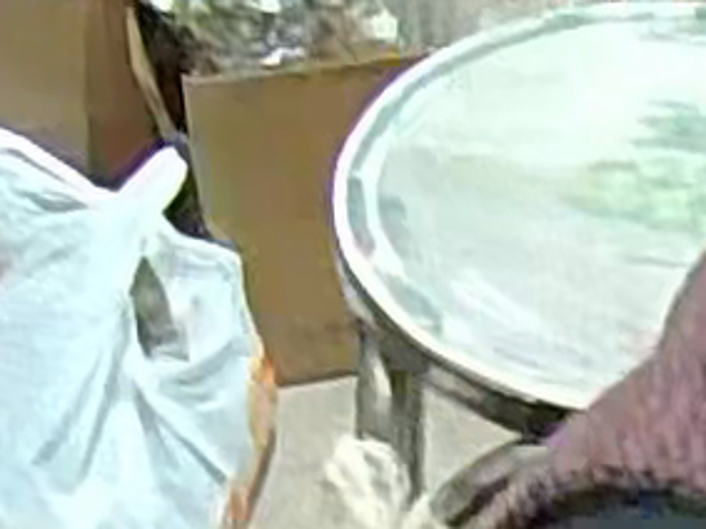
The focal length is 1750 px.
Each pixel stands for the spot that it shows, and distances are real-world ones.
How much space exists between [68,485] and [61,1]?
0.420 metres

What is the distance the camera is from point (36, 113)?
1394 mm

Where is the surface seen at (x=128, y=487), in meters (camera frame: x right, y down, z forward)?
(-0.142, 0.141, 1.115)

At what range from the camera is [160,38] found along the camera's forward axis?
1.169 metres

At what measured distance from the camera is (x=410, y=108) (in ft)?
2.728

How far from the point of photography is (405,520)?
28.53 inches

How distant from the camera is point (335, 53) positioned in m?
1.182

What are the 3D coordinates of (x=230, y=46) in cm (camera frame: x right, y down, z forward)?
(-8.2, -14.6, 116.3)

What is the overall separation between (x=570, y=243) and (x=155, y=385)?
43.5cm

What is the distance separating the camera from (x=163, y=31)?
1.164 meters

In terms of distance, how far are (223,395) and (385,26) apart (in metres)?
0.306

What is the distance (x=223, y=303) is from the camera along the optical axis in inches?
45.80

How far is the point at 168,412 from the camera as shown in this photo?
1128 millimetres

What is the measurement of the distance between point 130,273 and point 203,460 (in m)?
0.130

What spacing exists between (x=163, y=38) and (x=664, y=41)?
41.7cm

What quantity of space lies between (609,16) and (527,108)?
76 mm

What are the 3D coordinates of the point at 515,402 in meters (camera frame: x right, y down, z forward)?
(0.064, 0.054, 0.694)

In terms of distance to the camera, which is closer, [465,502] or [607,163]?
[465,502]

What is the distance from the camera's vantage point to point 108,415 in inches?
43.78
